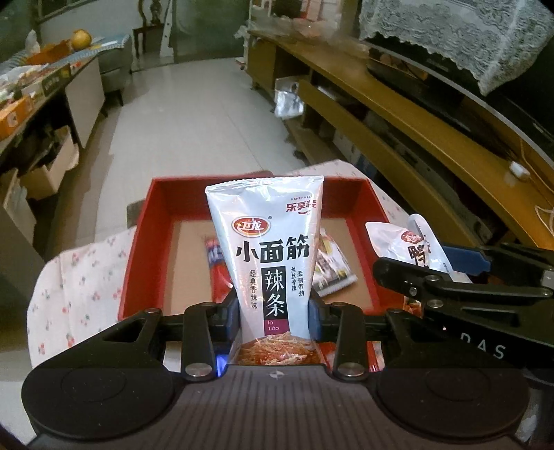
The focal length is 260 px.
1. What's the camera depth reading for the tall white spicy-strip packet at (267, 249) (inches)?
The tall white spicy-strip packet at (267, 249) sits 5.4 inches from the camera.
2. Work out how far the red-and-blue sausage pack at (216, 267) is from the pouch at (416, 246). (in inches)
Measured in 3D, the distance from the red-and-blue sausage pack at (216, 267) to the pouch at (416, 246) is 7.9 inches.
3. Based on this photo, what's the distance between the floral cloth at (80, 277) and the small printed packet at (332, 270) (inches)?
Measured point to point, the floral cloth at (80, 277) and the small printed packet at (332, 270) are 12.6 inches apart.
4. What distance is the floral cloth at (80, 277) from the camera at (inches)?
From the lens, the floral cloth at (80, 277) is about 10.2 inches away.
5. Please determine how far apart the red tray at (376, 208) and the tall white spicy-strip packet at (267, 249) are. (in inches)
The direct distance between the red tray at (376, 208) and the tall white spicy-strip packet at (267, 249) works out to 8.6 inches.
6. Quick one: depth of the pouch at (416, 246) (inches)?
The estimated depth of the pouch at (416, 246) from the camera is 6.3 inches.
7. Which of the small printed packet at (332, 270) or the surface at (244, 231) is the shorter distance from the camera?
Depth-wise, of the small printed packet at (332, 270) and the surface at (244, 231), the nearer is the surface at (244, 231).
